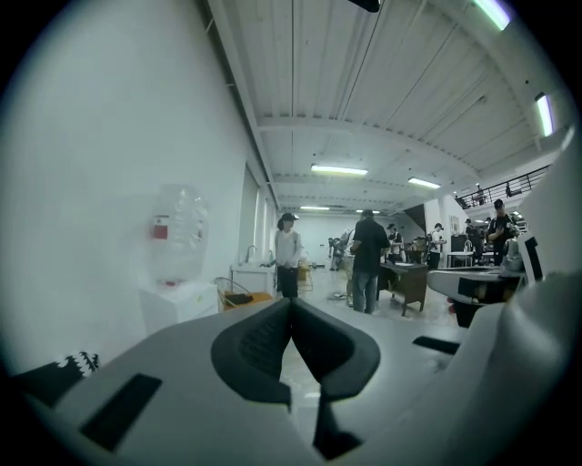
1. Checking: how far is the spot at pixel [276, 123] from my camera right now? Answer in metres. Tell me briefly.
The camera is 1.80 m from the spot at pixel [276, 123].
2. From where this photo was taken, how far away is the spot at pixel [255, 207]? Answer in metres. Tell me briefly.
Estimated at 3.63 m.
3. Identify whichever of the spot at pixel [354, 249] and the spot at pixel [185, 164] lies farther from the camera. Tell me briefly.
The spot at pixel [354, 249] sits farther back.
4. Distance of the spot at pixel [228, 124] from the lens? Answer in metres. Tell me briefly.
Estimated at 1.32 m.
